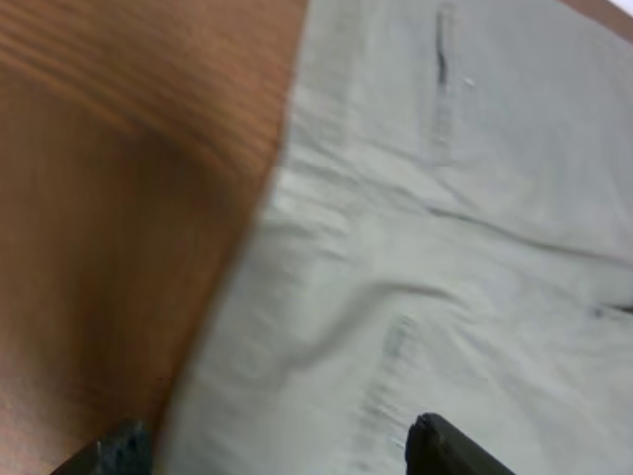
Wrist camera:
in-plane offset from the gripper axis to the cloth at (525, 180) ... right by 187 millimetres / down by 58 millimetres
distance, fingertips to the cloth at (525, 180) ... 376 millimetres
